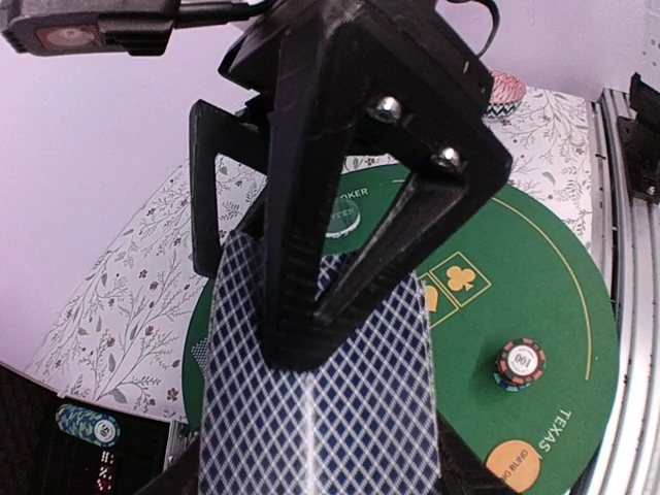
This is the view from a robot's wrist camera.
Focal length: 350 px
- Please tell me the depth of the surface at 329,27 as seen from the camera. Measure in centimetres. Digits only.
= 5.3
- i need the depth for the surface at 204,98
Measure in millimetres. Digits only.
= 657
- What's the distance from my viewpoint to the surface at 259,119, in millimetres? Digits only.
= 150
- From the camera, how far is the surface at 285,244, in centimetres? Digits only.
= 7.0
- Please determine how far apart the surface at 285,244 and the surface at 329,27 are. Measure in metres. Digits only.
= 0.042
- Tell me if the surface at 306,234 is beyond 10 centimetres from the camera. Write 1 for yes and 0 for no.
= 0
